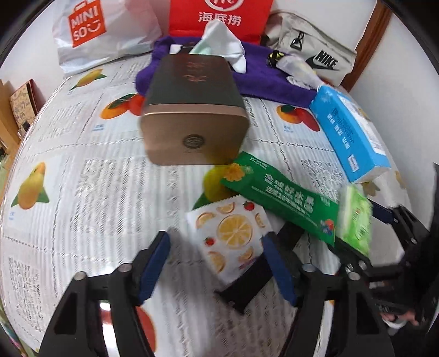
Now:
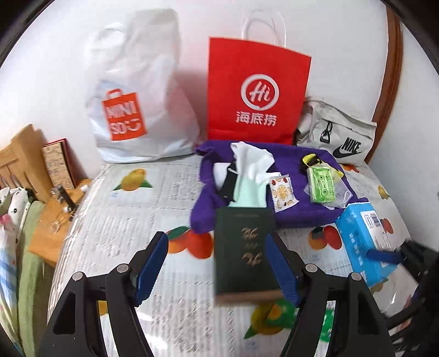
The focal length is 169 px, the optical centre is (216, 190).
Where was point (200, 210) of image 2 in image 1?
[146, 71]
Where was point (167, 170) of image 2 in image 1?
[124, 64]
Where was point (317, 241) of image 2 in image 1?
[288, 116]
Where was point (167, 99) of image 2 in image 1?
[128, 0]
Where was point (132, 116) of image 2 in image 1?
[93, 19]
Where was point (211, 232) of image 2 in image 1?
hidden
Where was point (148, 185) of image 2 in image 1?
[103, 76]
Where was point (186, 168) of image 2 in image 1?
[143, 60]
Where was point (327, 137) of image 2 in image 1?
[298, 45]
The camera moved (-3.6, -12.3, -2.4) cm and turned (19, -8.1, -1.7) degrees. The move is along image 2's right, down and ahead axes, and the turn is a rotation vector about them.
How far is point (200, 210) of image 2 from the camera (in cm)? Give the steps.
Match in image 1: (146, 71)
Lens distortion: too large to triangulate
Depth by eye ~ 24.0 cm
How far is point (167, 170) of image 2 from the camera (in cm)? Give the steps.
Match in image 1: (124, 64)
Lens distortion: too large to triangulate
Depth by eye ~ 34.9 cm
